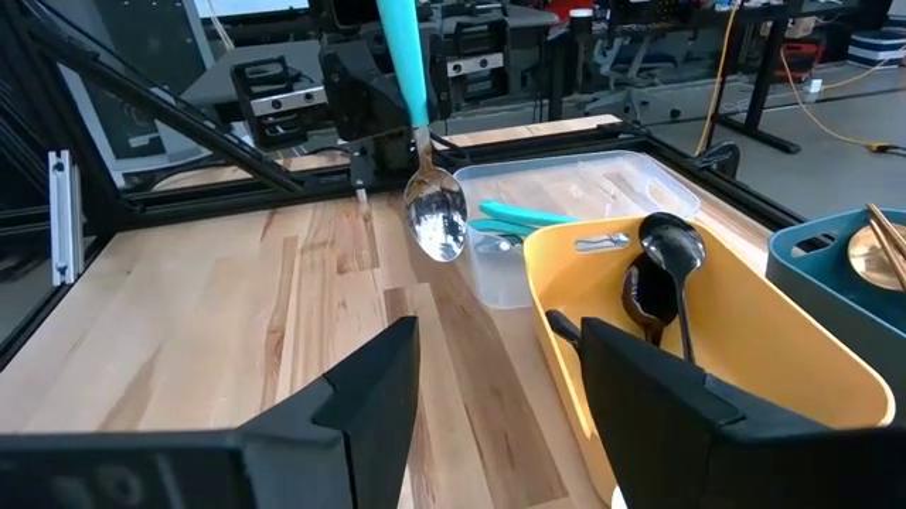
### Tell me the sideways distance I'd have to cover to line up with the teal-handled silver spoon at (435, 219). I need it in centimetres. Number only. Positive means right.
-2.6

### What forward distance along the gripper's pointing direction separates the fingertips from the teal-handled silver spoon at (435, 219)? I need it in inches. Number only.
6.2

